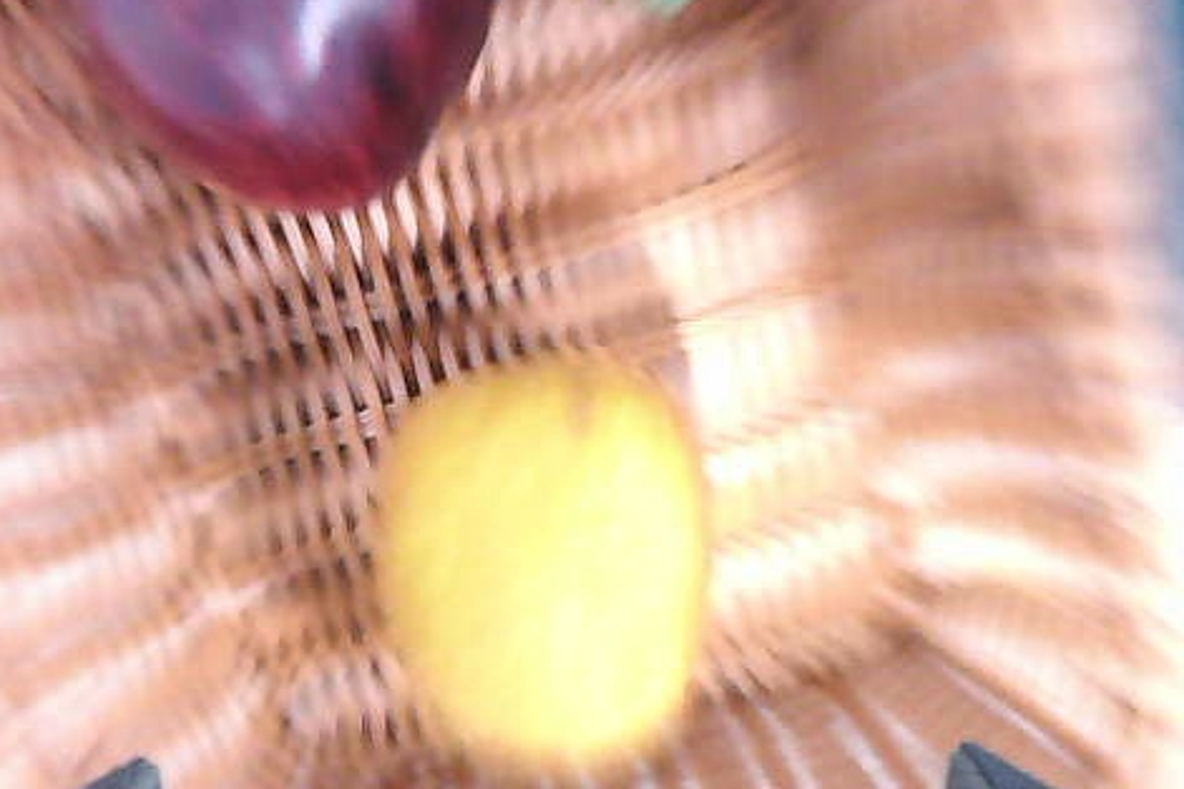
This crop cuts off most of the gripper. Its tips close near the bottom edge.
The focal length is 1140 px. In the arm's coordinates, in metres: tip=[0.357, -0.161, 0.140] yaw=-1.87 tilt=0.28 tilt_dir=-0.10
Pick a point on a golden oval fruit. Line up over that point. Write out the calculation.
Golden oval fruit: pixel (541, 561)
Where the gripper would land: (586, 664)
Offset right in the picture ≈ -0.007 m
Offset up in the picture ≈ 0.017 m
Picture right, in the arm's axes = (cos(yaw), sin(yaw)) = (cos(-1.87), sin(-1.87)) = (-0.295, -0.956)
Picture up, in the arm's axes = (-sin(yaw), cos(yaw)) = (0.956, -0.295)
Move = offset right × picture right + offset up × picture up = -0.007 × (-0.295, -0.956) + 0.017 × (0.956, -0.295) = (0.018, 0.002) m
Goal = tip + move = (0.357, -0.161) + (0.018, 0.002) = (0.375, -0.159) m
Distance to move = √(0.018² + 0.002²) = 0.018 m
Lined up already (within 0.02 m)? 0.018 < 0.02, so yes
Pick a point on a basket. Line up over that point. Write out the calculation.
Basket: pixel (918, 410)
Where the gripper would land: (586, 664)
Offset right in the picture ≈ 0.057 m
Offset up in the picture ≈ 0.040 m
Picture right, in the arm's axes = (cos(yaw), sin(yaw)) = (cos(-1.87), sin(-1.87)) = (-0.295, -0.956)
Picture up, in the arm's axes = (-sin(yaw), cos(yaw)) = (0.956, -0.295)
Move = offset right × picture right + offset up × picture up = 0.057 × (-0.295, -0.956) + 0.040 × (0.956, -0.295) = (0.021, -0.066) m
Goal = tip + move = (0.357, -0.161) + (0.021, -0.066) = (0.378, -0.227) m
Distance to move = √(0.021² + (-0.066)²) = 0.069 m
Lined up already (within 0.02 m)? 0.069 ≥ 0.02, so no
